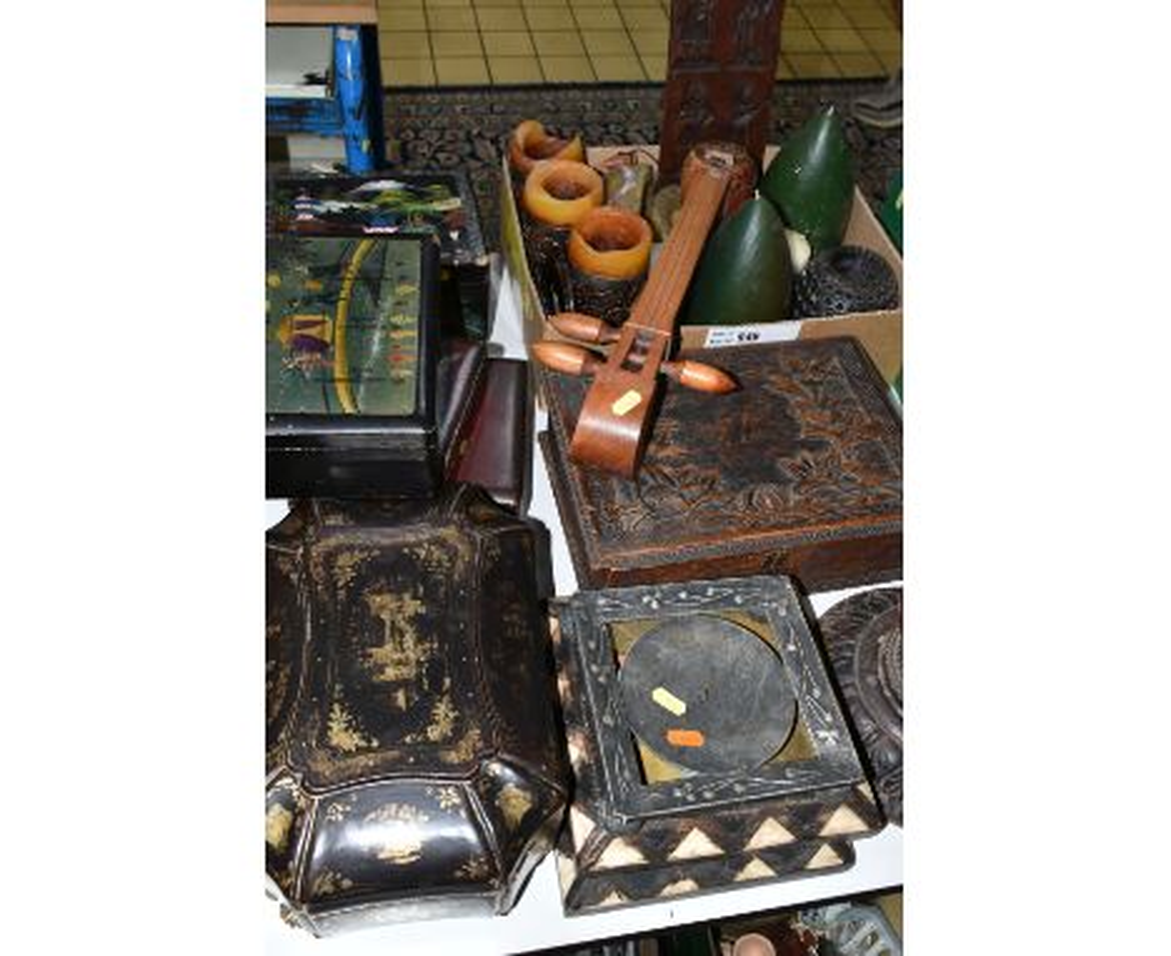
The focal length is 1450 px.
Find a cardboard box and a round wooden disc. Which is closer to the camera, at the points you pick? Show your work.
Cardboard box: pixel (711, 336), depth ≈ 122.8 cm
Round wooden disc: pixel (706, 694), depth ≈ 98.2 cm
Depths: 98.2 < 122.8
Answer: round wooden disc
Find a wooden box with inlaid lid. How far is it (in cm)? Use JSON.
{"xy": [701, 744], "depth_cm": 96.3}
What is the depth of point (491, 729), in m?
0.926
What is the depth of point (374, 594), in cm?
98.4
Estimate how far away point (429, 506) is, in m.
1.046
